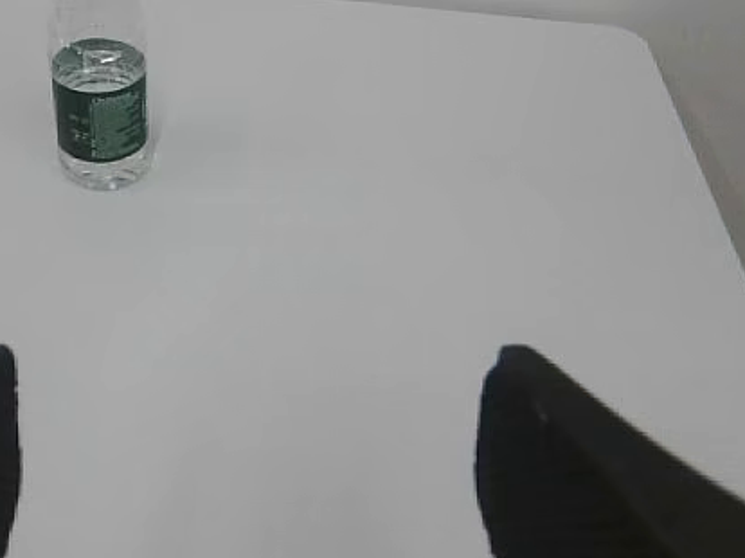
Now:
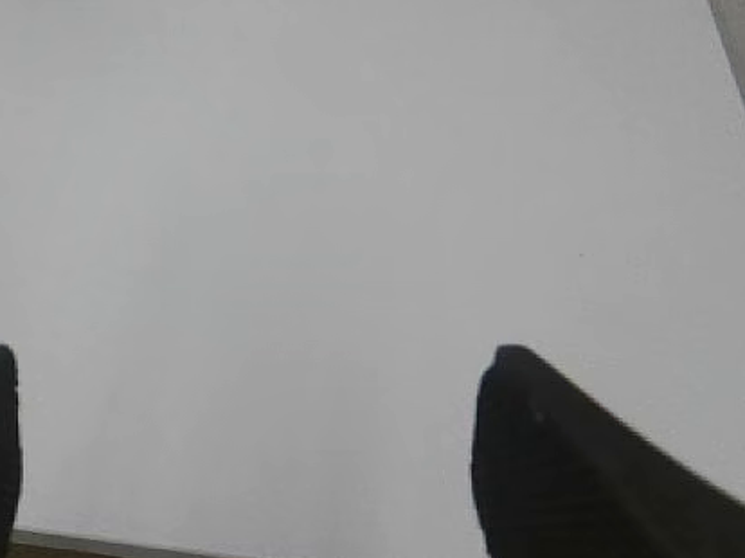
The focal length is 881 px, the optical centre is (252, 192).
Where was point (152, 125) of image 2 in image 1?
[192, 316]
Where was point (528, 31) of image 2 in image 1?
[539, 220]
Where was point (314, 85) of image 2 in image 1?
[341, 275]
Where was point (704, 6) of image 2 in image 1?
[705, 193]
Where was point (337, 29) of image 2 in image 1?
[361, 222]
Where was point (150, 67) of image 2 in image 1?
[190, 261]
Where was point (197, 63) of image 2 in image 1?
[233, 257]
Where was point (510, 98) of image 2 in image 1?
[526, 285]
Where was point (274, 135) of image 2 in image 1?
[306, 325]
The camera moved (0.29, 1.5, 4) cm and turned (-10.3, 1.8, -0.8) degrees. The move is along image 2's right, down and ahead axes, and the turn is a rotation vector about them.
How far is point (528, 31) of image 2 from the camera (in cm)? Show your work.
Match in image 1: (539, 220)
Lens distortion: small
Without the rotation = (539, 220) rotated by (10.3, -1.8, 0.8) degrees = (512, 65)
Shift in y = 65 - 31 = 34 px
Pixels from centre = 65 - 192 = -127 px
Depth = (focal length * move down - pixels from centre * move ahead) / shift = (881 * 1.5 - (-127) * 4) / 34 = (1321.5 - (-508)) / 34 = 1829.5 / 34 = 53.8 cm
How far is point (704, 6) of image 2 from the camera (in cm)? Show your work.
Match in image 1: (705, 193)
Lens distortion: small
Without the rotation = (705, 193) rotated by (10.3, -1.8, 0.8) degrees = (678, 40)
Shift in y = 40 - 6 = 34 px
Pixels from centre = 40 - 192 = -152 px
Depth = (focal length * move down - pixels from centre * move ahead) / shift = (881 * 1.5 - (-152) * 4) / 34 = (1321.5 - (-608)) / 34 = 1929.5 / 34 = 56.8 cm
